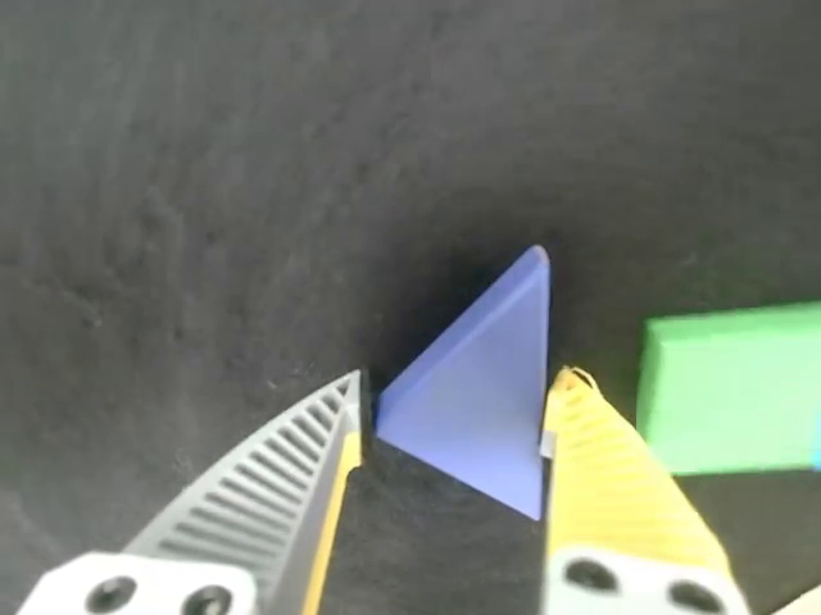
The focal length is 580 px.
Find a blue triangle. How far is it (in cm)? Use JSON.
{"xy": [485, 426], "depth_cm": 11.7}
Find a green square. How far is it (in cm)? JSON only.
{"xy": [731, 378], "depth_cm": 11.4}
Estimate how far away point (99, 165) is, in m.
0.092
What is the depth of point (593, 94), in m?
0.086
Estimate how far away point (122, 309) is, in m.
0.107
